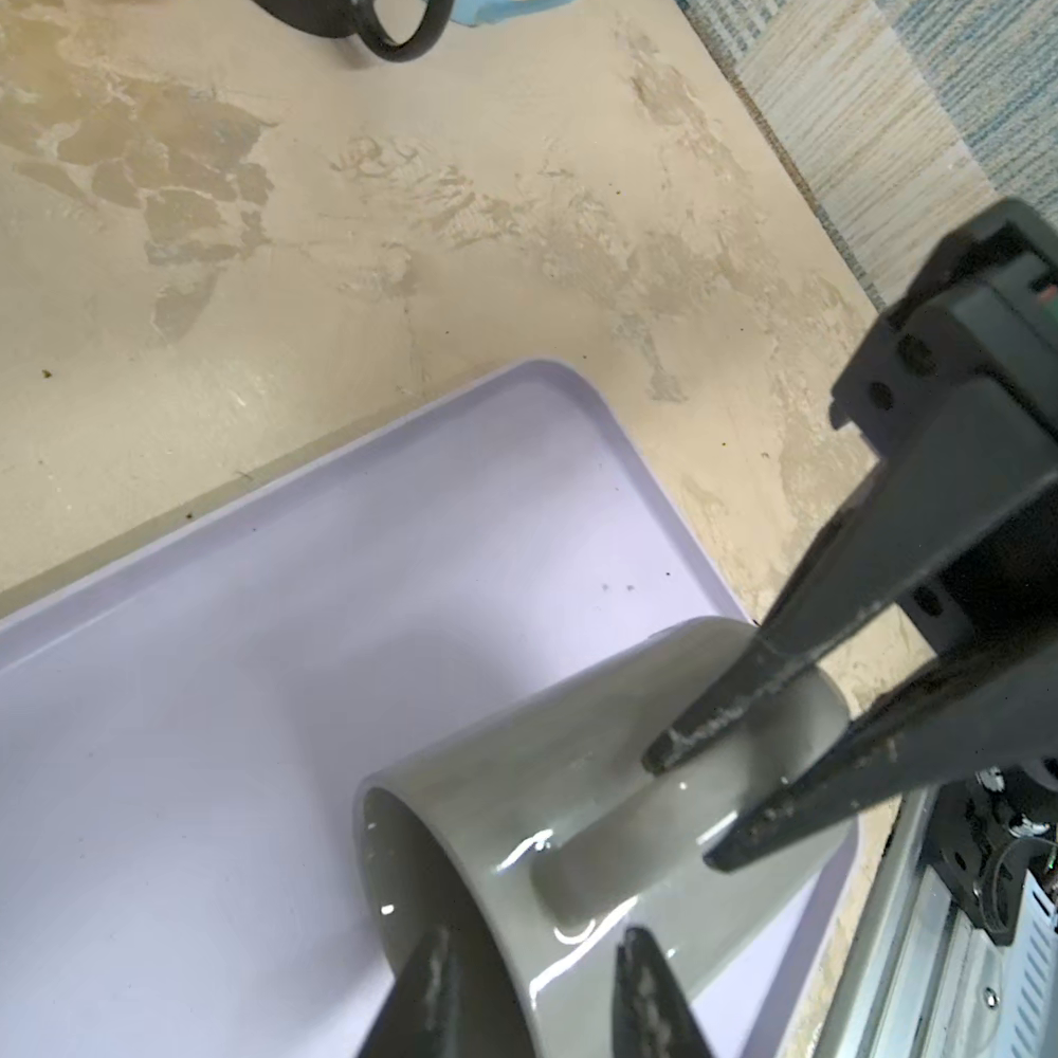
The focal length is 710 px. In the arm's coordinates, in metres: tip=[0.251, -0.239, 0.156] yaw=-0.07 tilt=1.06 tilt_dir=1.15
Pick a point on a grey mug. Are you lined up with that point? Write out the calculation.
Grey mug: pixel (524, 838)
Where the gripper would land if it went straight down: (291, 969)
Gap right in the image ≈ 0.018 m
Gap up in the image ≈ 0.021 m
Image right, in the arm's axes = (cos(yaw), sin(yaw)) = (cos(-0.07), sin(-0.07)) = (0.998, -0.070)
Image up, in the arm's axes = (-sin(yaw), cos(yaw)) = (0.070, 0.998)
Move = gap right · image right + gap up · image up = 0.018 · (0.998, -0.070) + 0.021 · (0.070, 0.998) = (0.019, 0.020) m
Target = tip + move = (0.251, -0.239) + (0.019, 0.020) = (0.270, -0.219) m
Distance to move = √(0.019² + 0.020²) = 0.028 m
Lined up (within 0.02 m)? 0.028 ≥ 0.02, so no
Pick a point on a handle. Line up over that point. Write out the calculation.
Handle: pixel (376, 36)
Where the gripper would land if it went straight down: (291, 969)
Gap right in the image ≈ -0.028 m, ignoring height (the point only appears right of the landing spot because of the viewpoint)
Gap up in the image ≈ 0.359 m
Image right, in the arm's axes = (cos(yaw), sin(yaw)) = (cos(-0.07), sin(-0.07)) = (0.998, -0.070)
Image up, in the arm's axes = (-sin(yaw), cos(yaw)) = (0.070, 0.998)
Move = gap right · image right + gap up · image up = -0.028 · (0.998, -0.070) + 0.359 · (0.070, 0.998) = (-0.003, 0.360) m
Target = tip + move = (0.251, -0.239) + (-0.003, 0.360) = (0.248, 0.121) m
Distance to move = √((-0.003)² + 0.360²) = 0.360 m
Lined up before the move (within 0.02 m)? 0.360 ≥ 0.02, so no
